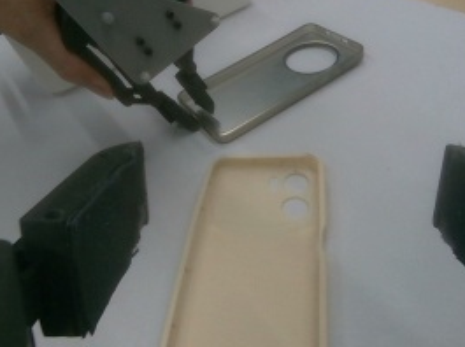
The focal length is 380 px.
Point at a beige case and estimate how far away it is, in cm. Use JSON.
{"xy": [250, 295], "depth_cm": 20.9}
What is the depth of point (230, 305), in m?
0.206
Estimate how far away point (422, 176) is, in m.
0.254
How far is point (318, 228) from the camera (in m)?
0.234
